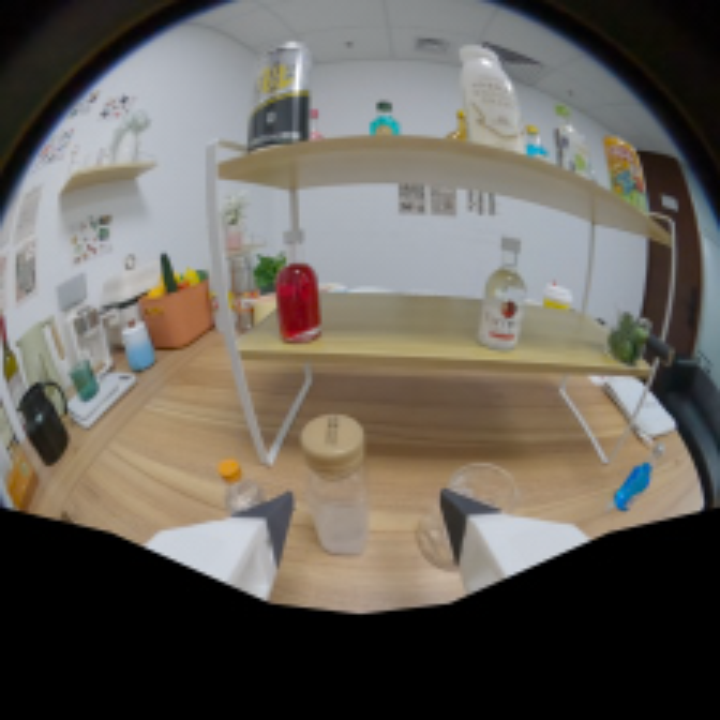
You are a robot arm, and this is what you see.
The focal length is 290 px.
Q1. For this image, determine the depth of the spot at (171, 294). Measure in millimetres. Reply in plain English.
A1. Its depth is about 553 millimeters.

Q2. Tell me the distance between the camera and the spot at (551, 191). Measure in millimetres. Reply in plain English.
A2. Depth: 186 millimeters.

Q3. Is the separation between the spot at (175, 329) and the camera under 250 millimeters?
A3. No.

